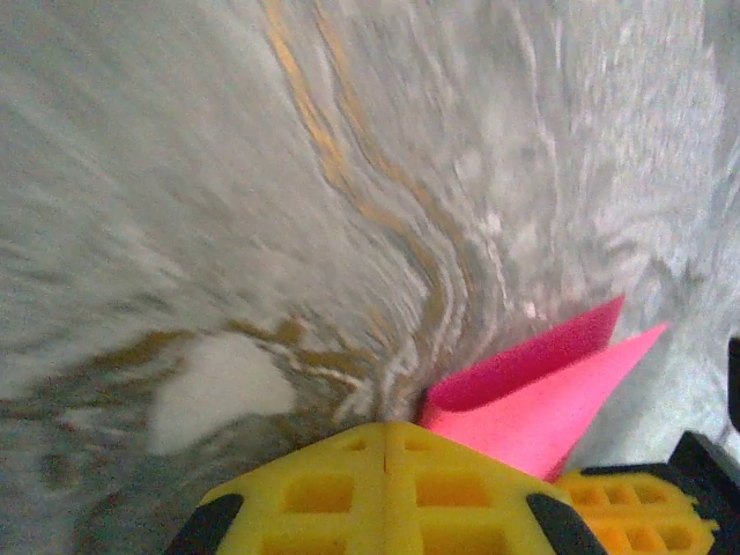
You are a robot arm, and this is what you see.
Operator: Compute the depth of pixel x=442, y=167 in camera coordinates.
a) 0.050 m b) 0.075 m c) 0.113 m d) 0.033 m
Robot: b)
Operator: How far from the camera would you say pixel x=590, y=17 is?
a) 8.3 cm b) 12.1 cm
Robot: a)
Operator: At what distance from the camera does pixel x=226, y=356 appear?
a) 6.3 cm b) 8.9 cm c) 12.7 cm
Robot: a)
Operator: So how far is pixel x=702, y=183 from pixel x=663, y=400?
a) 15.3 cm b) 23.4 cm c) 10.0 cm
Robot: a)
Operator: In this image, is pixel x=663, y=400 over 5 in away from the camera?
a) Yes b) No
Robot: a)
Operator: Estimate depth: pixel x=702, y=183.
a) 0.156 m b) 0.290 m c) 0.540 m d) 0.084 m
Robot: a)
